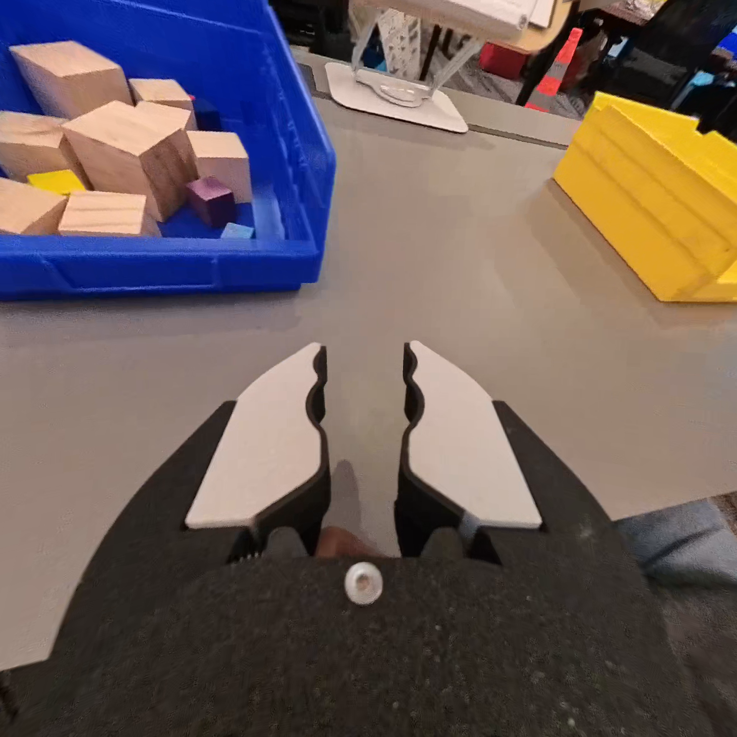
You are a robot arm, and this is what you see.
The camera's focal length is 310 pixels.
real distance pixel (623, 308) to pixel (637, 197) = 6.0 inches
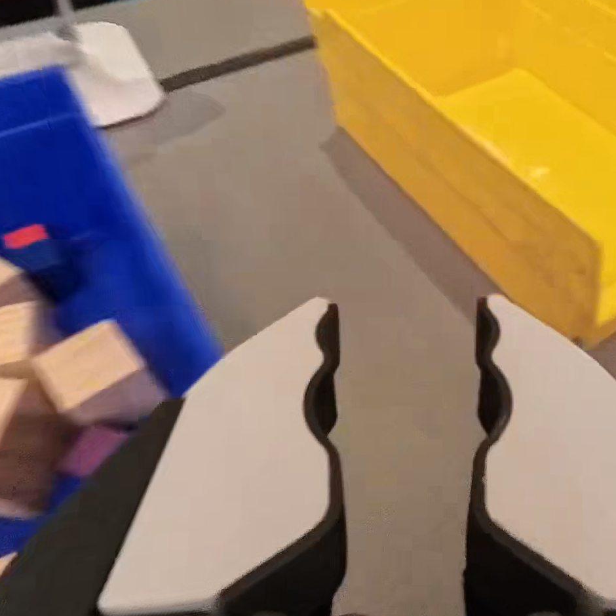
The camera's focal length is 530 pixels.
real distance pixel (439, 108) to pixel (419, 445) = 7.1 inches
